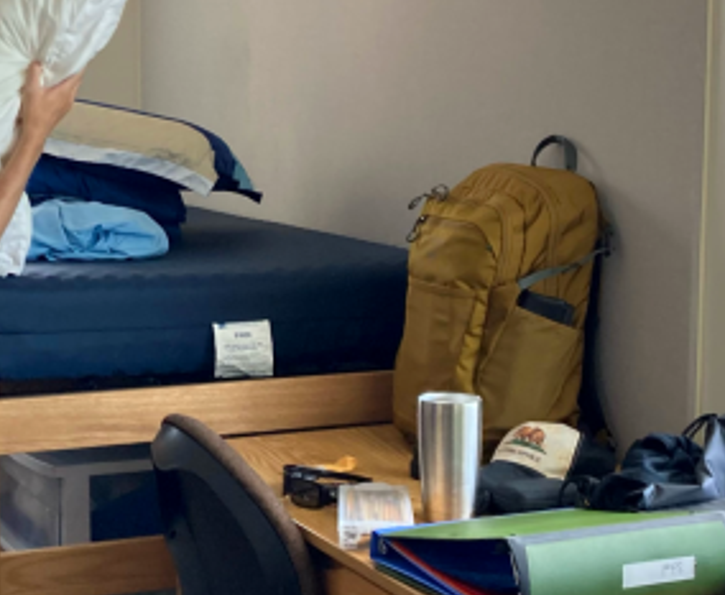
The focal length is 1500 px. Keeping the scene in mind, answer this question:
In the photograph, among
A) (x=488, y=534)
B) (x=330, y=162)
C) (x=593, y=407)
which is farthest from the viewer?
(x=330, y=162)

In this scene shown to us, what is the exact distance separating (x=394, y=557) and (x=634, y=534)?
29 centimetres

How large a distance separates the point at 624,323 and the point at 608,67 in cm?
38

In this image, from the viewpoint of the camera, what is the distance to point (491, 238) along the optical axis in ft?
7.04

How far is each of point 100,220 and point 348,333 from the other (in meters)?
0.47

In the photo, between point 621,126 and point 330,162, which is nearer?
point 621,126

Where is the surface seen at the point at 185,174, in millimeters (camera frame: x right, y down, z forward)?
(-327, -226, 2795)

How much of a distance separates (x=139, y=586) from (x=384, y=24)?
1.19m

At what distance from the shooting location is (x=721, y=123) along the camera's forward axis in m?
2.01

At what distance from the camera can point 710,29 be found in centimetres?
202

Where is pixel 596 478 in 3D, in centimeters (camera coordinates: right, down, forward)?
(28, 22, 181)

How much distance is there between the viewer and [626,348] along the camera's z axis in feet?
7.34

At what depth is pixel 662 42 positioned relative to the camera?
212 centimetres

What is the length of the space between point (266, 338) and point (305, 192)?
985mm

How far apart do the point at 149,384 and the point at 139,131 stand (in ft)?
1.85

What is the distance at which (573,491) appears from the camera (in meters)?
1.85

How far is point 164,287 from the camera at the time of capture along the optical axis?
241 centimetres

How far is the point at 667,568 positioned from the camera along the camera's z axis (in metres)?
1.55

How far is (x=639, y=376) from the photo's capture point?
2.21 metres

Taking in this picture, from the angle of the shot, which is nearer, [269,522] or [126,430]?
[269,522]

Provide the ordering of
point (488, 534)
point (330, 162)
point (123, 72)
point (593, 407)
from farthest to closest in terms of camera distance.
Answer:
point (123, 72), point (330, 162), point (593, 407), point (488, 534)

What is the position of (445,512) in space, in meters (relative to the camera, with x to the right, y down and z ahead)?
(0.10, 0.26, 1.83)
